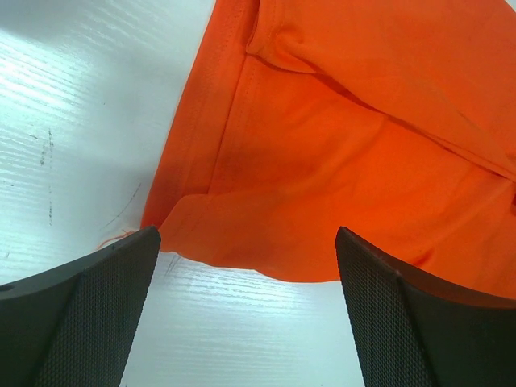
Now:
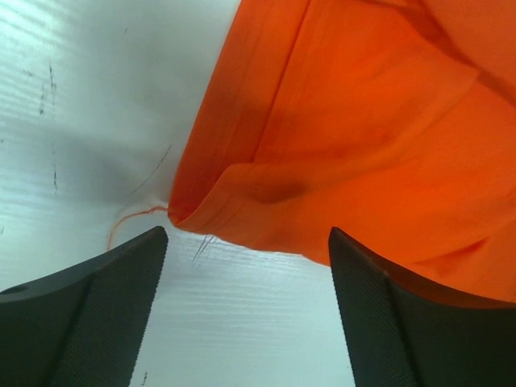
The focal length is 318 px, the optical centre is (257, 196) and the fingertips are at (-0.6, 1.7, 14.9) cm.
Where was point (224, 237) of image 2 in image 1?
[185, 254]
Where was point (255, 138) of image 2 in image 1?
[208, 175]
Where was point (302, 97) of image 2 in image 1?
[242, 143]
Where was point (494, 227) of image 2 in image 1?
[433, 242]
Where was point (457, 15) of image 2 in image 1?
[353, 78]
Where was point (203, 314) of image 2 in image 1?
[175, 328]
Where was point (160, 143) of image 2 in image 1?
[131, 182]
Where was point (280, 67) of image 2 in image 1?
[222, 122]
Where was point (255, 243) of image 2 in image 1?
[212, 259]
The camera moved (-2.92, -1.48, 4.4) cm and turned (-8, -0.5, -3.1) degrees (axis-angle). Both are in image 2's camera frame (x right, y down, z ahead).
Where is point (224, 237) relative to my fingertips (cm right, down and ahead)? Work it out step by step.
In image 1: (185, 254)
Lens distortion: small
Corrected for the turn = (185, 254) rotated by (8, 0.5, 3.1) degrees = (187, 205)
Disparity in x = 187 - 224 = -37 px
Pixels from centre = 187 - 257 = -70 px
Depth = (focal length · move right - pixels from centre · move ahead) / disparity = (318 · (-2.92) - (-70) · 4.4) / (-37) = (-928.56 - (-308)) / (-37) = -620.56 / (-37) = 16.8 cm
Right of the camera = (x - centre x) · depth / focal length = (224 - 257) · 16.8 / 318 = -1.7 cm
Down from the camera = (y - centre y) · depth / focal length = (237 - 196) · 16.8 / 318 = 2.2 cm
Offset = (right, down, depth) - fingertips = (-1.7, 2.2, 16.8) - (-0.6, 1.7, 14.9) = (-1.1, 0.5, 1.9) cm
Between the fingers? maybe
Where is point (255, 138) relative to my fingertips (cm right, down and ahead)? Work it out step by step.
In image 1: (208, 175)
Lens distortion: small
Corrected for the turn = (208, 175) rotated by (8, 0.5, 3.1) degrees = (212, 127)
Disparity in x = 212 - 255 = -43 px
Pixels from centre = 212 - 257 = -45 px
Depth = (focal length · move right - pixels from centre · move ahead) / disparity = (318 · (-2.92) - (-45) · 4.4) / (-43) = (-928.56 - (-198)) / (-43) = -730.56 / (-43) = 17.0 cm
Right of the camera = (x - centre x) · depth / focal length = (255 - 257) · 17.0 / 318 = -0.1 cm
Down from the camera = (y - centre y) · depth / focal length = (138 - 196) · 17.0 / 318 = -3.1 cm
Offset = (right, down, depth) - fingertips = (-0.1, -3.1, 17.0) - (-0.6, 1.7, 14.9) = (0.5, -4.8, 2.1) cm
Between the fingers? no
